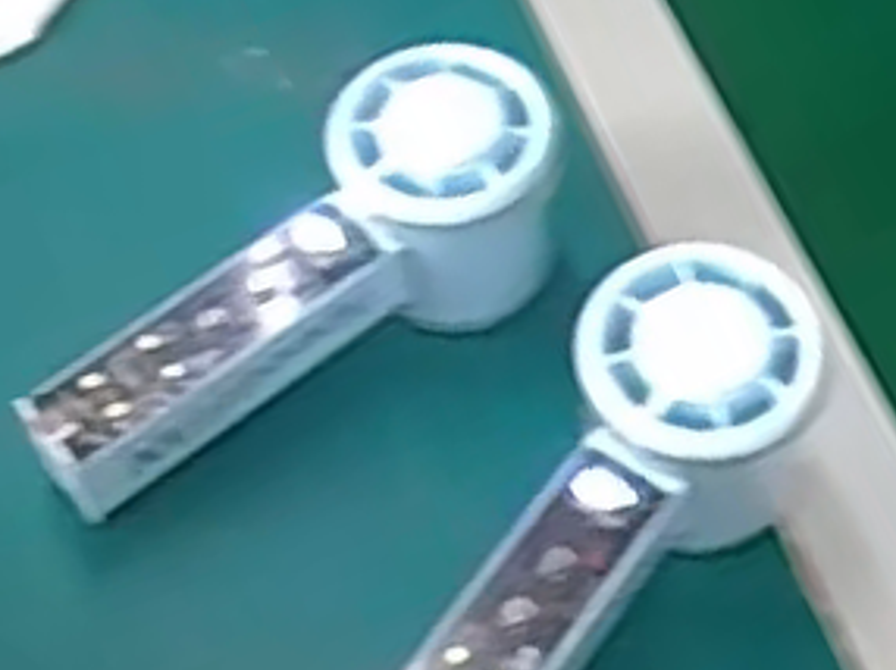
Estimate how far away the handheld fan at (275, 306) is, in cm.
48.8
